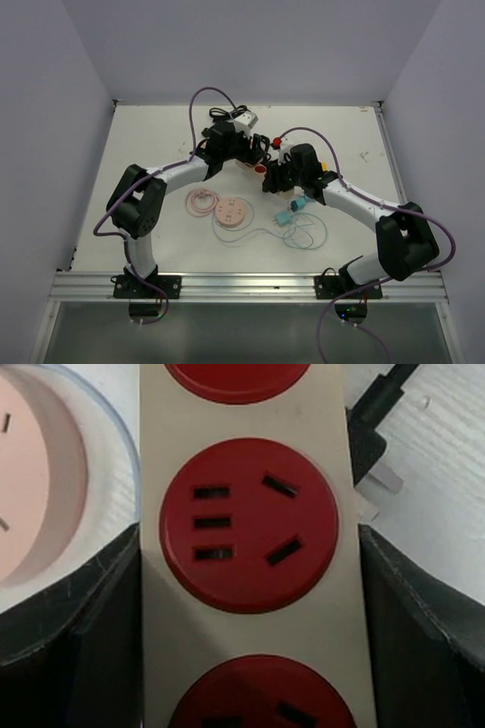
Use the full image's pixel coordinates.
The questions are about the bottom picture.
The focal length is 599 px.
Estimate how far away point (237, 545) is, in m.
0.118
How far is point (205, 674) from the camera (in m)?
0.115
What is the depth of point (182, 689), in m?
0.116
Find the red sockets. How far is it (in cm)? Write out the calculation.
Position in the image: (249, 525)
Endpoints: (159, 526), (337, 526)
Size in the image = 337 − 159 = 178 px
True size ≈ 3.5 cm
Distance from the camera = focal length × true size ÷ size in the image = 599 × 3.5 ÷ 178 = 11.8 cm
